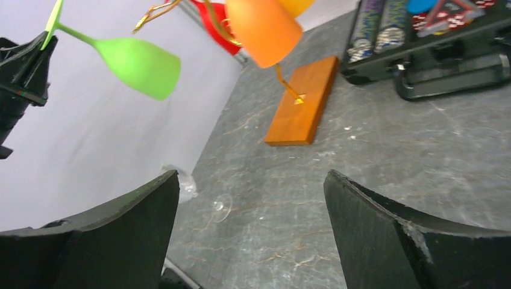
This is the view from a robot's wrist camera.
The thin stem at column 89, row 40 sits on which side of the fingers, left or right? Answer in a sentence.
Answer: The answer is left.
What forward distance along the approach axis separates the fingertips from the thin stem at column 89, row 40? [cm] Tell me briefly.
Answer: 26.5 centimetres.
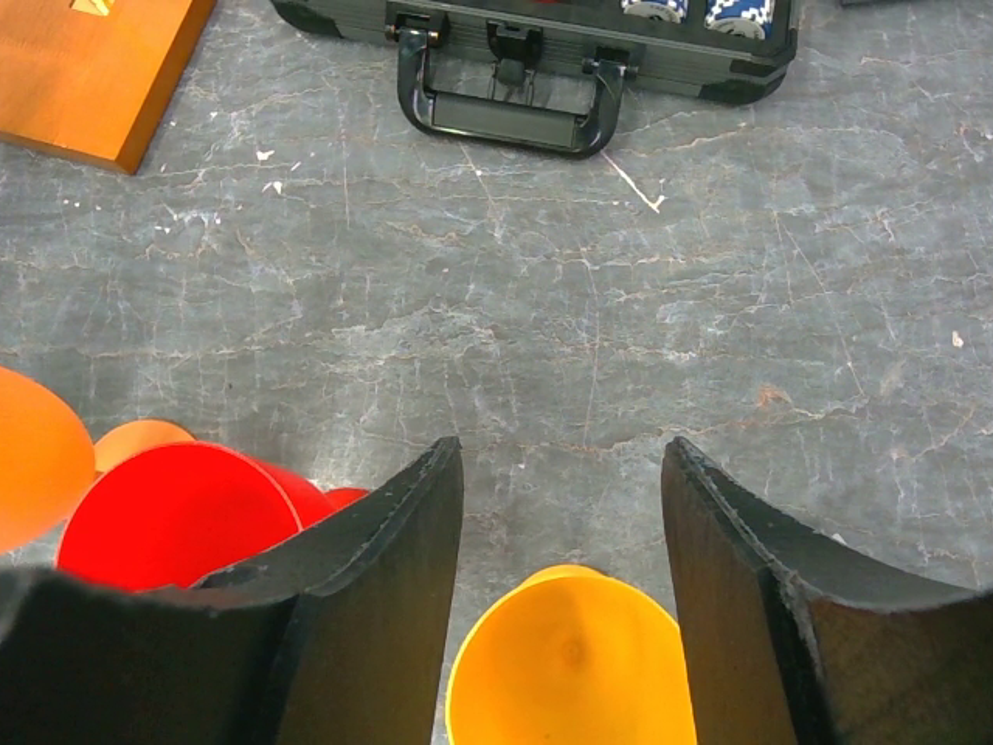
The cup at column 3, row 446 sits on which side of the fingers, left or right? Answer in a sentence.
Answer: The answer is left.
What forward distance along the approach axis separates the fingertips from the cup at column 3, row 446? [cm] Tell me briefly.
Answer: 4.5 centimetres.
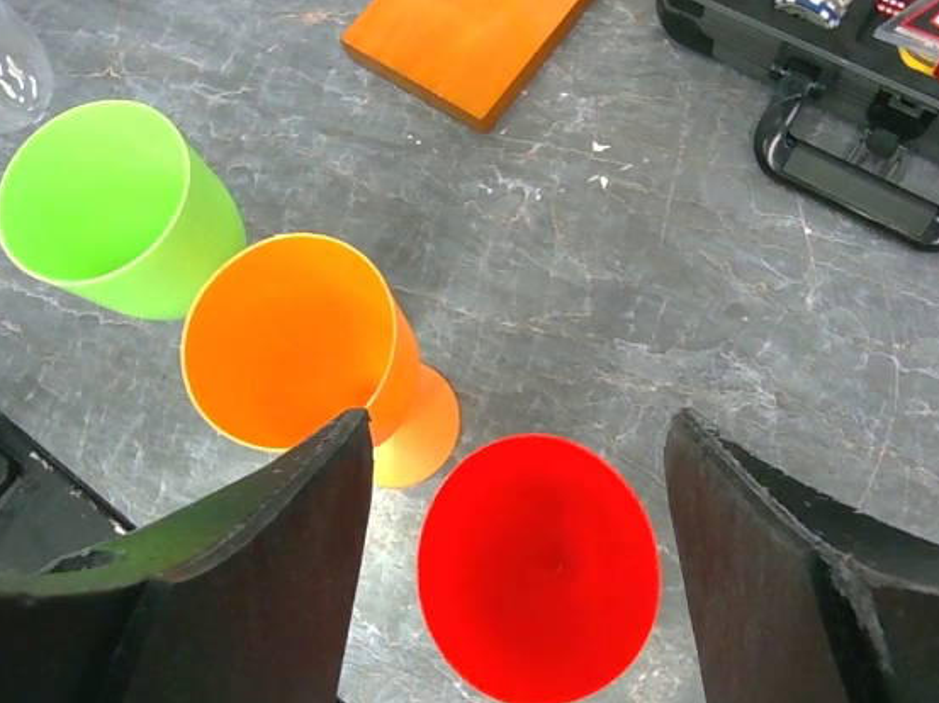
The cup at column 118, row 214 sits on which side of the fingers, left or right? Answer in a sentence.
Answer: The answer is left.
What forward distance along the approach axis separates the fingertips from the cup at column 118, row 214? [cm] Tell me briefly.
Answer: 18.0 centimetres.
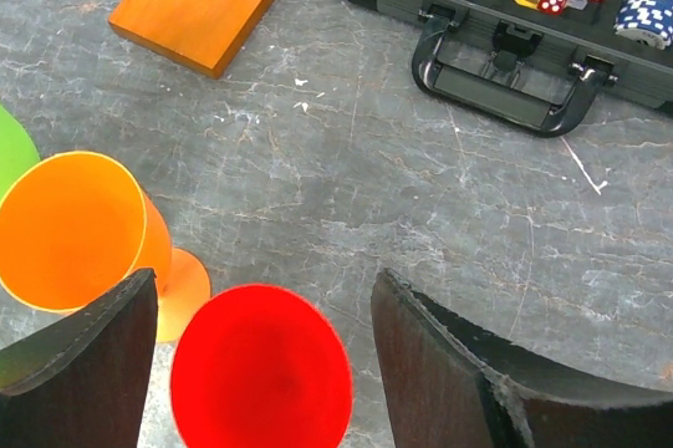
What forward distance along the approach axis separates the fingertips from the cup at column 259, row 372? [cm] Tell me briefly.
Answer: 2.5 centimetres.
